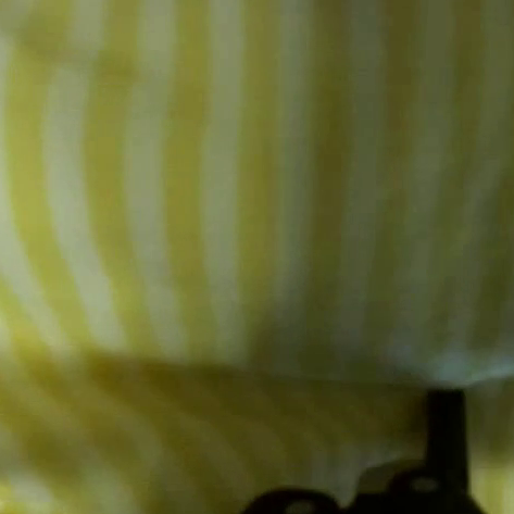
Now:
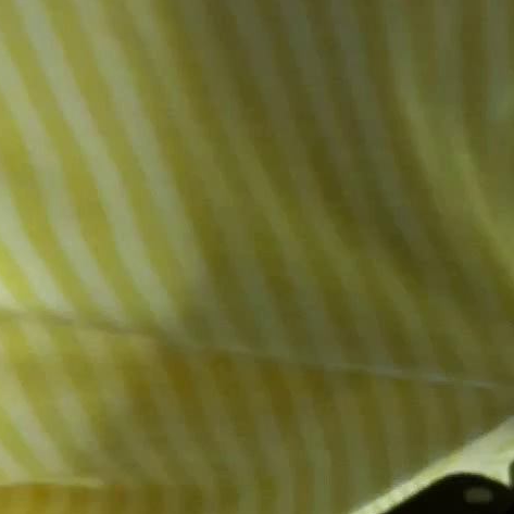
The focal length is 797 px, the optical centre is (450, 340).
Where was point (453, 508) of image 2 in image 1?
on the gripper
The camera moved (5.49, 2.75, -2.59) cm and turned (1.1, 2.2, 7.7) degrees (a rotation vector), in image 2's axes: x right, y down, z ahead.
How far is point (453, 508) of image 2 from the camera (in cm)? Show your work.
Match in image 1: it moves with the camera, so can't triangulate
Depth by eye ≈ 11.6 cm
